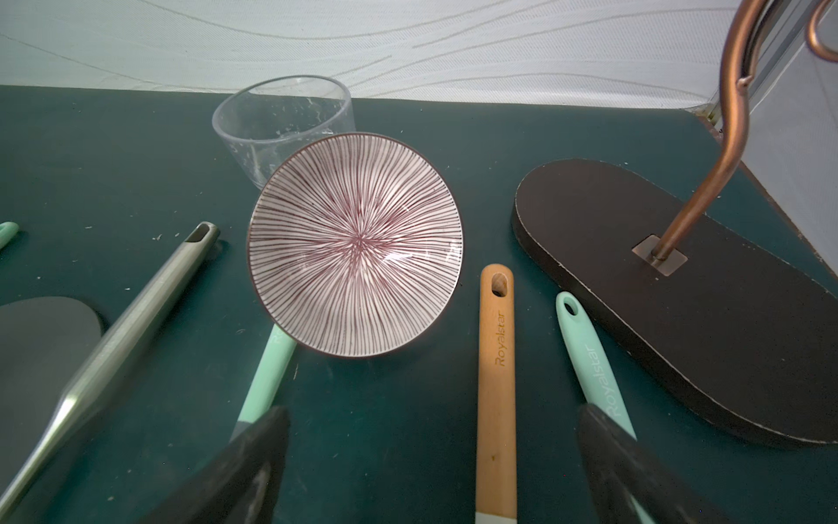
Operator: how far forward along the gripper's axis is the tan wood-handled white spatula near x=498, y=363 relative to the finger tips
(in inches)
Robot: 2.3
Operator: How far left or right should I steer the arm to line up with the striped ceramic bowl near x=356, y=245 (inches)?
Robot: left by 1.8
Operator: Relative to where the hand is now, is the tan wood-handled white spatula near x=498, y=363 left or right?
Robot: right
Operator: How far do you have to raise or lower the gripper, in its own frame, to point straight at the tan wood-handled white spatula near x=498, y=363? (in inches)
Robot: down by 1.4
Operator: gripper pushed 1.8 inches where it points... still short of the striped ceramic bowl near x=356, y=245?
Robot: Yes
